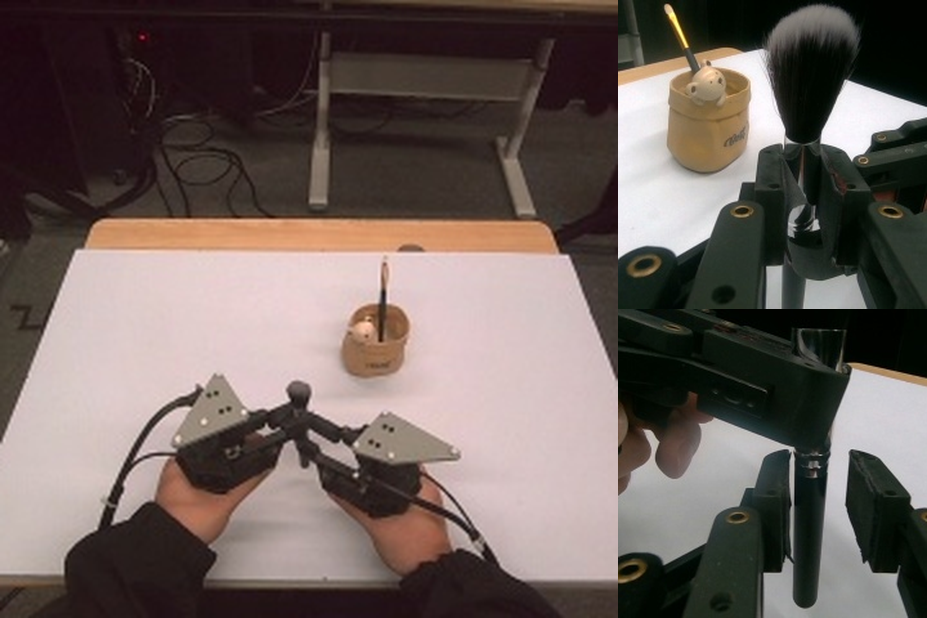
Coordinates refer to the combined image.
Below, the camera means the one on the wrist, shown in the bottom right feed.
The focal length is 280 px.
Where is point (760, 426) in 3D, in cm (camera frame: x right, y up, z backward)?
(-0.3, 0.9, -7.3)

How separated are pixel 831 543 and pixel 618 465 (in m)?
0.137

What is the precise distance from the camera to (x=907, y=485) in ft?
0.752

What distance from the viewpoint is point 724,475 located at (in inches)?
10.55

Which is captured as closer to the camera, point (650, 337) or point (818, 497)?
point (650, 337)

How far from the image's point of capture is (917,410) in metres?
0.348

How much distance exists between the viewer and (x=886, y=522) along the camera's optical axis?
0.086 meters

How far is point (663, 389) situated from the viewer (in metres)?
0.074

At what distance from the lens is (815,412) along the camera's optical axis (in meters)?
0.079

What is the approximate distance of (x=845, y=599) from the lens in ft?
0.512

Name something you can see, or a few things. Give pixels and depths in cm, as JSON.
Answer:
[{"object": "black handle", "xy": [810, 528], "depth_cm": 10.7}]

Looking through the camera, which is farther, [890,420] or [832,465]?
[890,420]

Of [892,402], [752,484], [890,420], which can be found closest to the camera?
[752,484]

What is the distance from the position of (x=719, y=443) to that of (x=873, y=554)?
0.826 feet

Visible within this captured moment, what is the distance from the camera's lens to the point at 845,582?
16.4cm

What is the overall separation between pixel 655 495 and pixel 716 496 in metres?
0.054

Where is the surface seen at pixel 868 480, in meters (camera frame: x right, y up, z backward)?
(0.033, -0.006, -0.094)

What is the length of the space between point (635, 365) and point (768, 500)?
0.162ft
